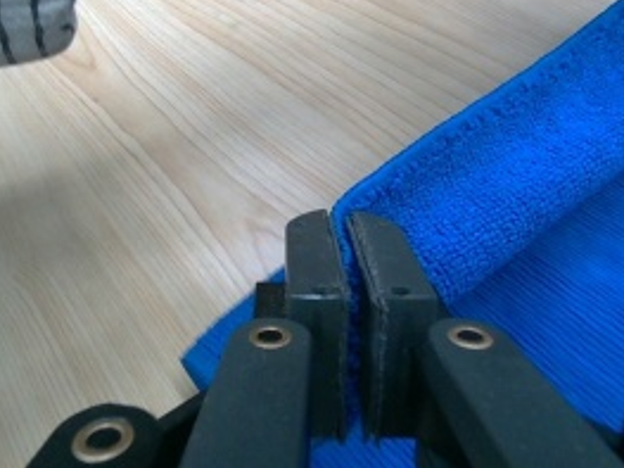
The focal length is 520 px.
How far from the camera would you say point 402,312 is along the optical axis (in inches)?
3.01

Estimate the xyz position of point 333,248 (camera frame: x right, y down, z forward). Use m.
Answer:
(0.004, 0.002, 0.092)

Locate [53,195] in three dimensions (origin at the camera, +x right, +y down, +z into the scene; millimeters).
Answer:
(-106, -16, 207)

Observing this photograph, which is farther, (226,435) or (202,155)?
(202,155)

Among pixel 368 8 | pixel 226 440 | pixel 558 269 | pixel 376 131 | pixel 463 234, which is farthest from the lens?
pixel 368 8

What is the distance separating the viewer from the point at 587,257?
0.539 feet

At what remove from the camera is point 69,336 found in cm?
16.9

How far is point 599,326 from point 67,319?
6.44 inches

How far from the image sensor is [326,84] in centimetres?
23.0

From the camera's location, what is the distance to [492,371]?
0.210 ft

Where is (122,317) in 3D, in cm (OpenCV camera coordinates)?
(-6.4, 2.8, 17.1)

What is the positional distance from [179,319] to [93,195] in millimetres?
72

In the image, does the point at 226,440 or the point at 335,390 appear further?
the point at 335,390

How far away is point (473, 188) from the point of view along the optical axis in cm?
14.0

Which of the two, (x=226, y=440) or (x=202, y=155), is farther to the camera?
(x=202, y=155)

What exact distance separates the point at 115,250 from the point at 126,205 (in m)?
0.021

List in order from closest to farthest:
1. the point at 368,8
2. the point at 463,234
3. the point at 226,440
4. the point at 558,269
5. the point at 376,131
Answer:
the point at 226,440 < the point at 463,234 < the point at 558,269 < the point at 376,131 < the point at 368,8

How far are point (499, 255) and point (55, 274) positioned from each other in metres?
0.150

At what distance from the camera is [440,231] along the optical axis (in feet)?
0.428

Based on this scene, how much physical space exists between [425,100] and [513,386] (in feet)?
0.569

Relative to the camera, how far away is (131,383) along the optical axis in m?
0.157

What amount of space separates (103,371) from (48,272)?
0.161 ft

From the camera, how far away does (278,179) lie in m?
0.199
